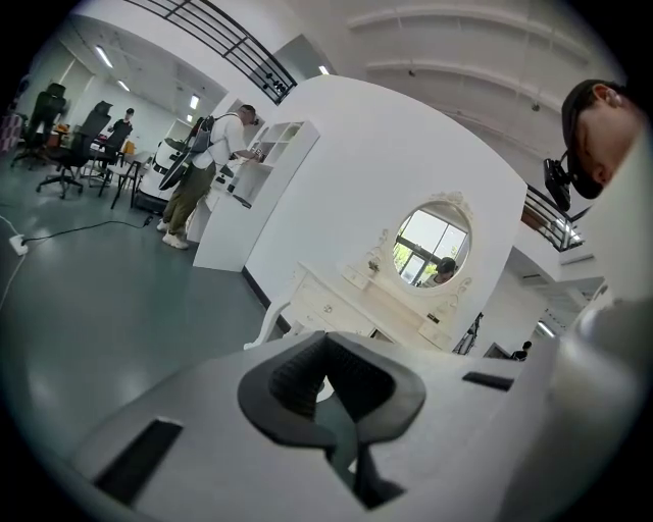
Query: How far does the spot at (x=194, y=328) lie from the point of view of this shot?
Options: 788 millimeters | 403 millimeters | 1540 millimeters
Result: 788 millimeters
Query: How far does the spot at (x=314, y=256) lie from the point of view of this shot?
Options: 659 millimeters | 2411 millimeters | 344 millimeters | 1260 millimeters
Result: 1260 millimeters
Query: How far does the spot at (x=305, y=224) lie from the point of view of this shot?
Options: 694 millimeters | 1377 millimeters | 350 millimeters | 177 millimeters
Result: 1377 millimeters
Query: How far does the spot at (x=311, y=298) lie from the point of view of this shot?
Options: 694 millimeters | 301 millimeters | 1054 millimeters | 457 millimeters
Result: 694 millimeters
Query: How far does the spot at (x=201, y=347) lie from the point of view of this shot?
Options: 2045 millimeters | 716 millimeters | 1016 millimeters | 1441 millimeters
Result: 716 millimeters
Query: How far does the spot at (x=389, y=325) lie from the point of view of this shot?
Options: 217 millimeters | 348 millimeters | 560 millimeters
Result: 560 millimeters
